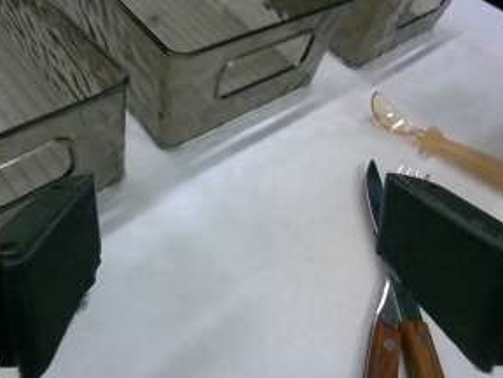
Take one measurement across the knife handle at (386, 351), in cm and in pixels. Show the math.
Physical size ≈ 1.4 cm
Endpoints: (368, 349), (398, 353)
Size in pixels = √((398 - 368)² + (353 - 349)²) = 30 px
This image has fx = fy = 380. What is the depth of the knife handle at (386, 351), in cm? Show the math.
Distance = focal length × physical size / size in pixels = 380 × 1.4 / 30 = 17.7 cm
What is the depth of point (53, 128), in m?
0.16
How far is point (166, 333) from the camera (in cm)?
18.1
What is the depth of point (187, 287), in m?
0.20
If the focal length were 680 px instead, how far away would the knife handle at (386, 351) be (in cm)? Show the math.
Distance = focal length × physical size / size in pixels = 680 × 1.4 / 30 = 31.7 cm
